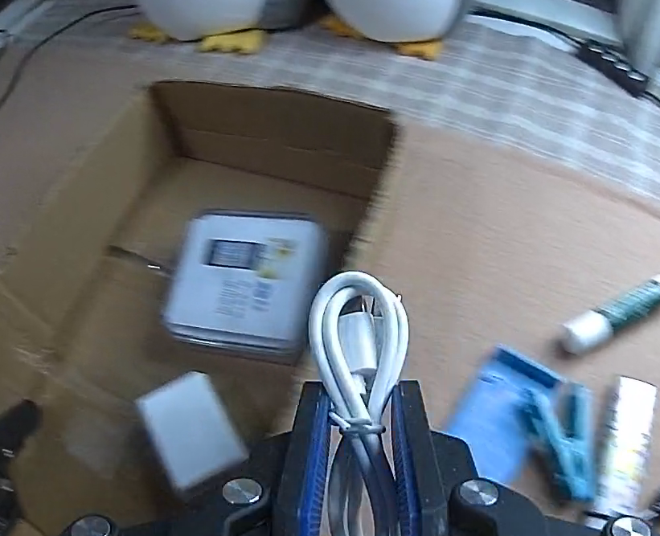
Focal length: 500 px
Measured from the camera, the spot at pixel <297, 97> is 9.8 inches away.
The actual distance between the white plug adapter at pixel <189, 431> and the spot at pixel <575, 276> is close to 8.2 inches.
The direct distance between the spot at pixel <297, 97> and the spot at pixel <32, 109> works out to 12.5 inches.
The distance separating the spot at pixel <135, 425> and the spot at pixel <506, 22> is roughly 16.5 inches.
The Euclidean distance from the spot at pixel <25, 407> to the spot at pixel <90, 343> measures 2.1 inches.
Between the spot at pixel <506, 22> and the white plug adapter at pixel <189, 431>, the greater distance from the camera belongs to the spot at pixel <506, 22>.
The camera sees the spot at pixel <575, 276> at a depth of 9.6 inches.
